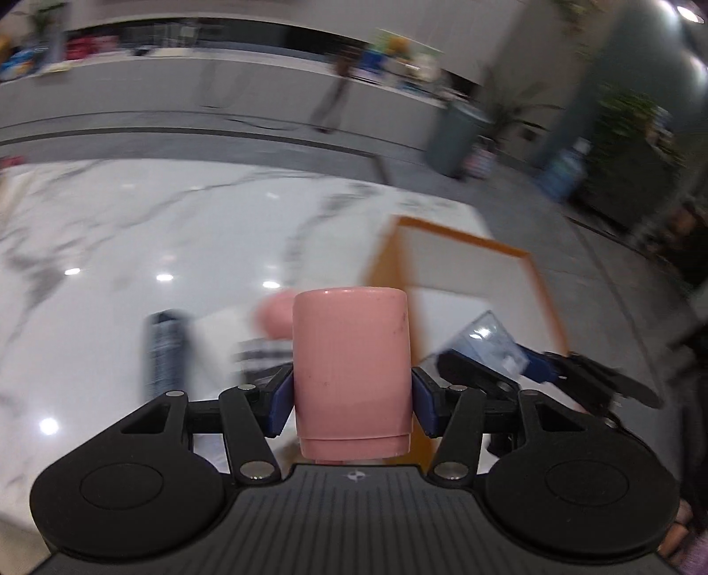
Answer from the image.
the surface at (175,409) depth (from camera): 7.9 centimeters
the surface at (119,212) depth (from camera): 38.8 centimeters
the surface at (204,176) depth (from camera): 48.6 centimeters
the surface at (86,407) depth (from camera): 23.8 centimeters
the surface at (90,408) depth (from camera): 23.9 centimeters
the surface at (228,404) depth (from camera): 8.8 centimeters
